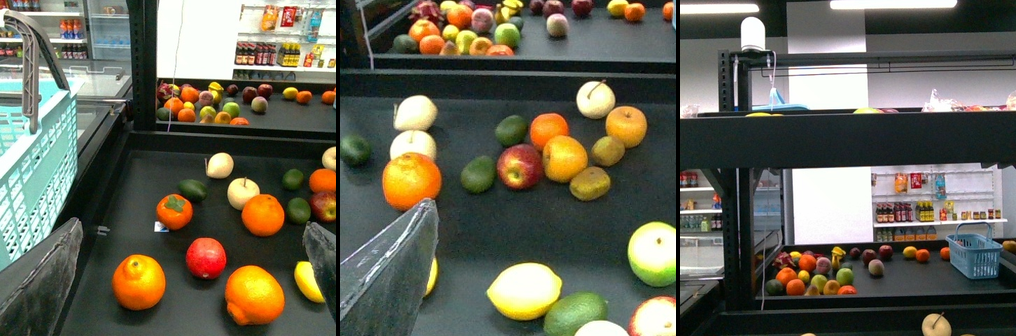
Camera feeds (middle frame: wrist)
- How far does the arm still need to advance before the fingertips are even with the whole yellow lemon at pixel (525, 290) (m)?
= 0.256
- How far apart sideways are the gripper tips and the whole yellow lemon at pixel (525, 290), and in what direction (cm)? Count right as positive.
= -5.8
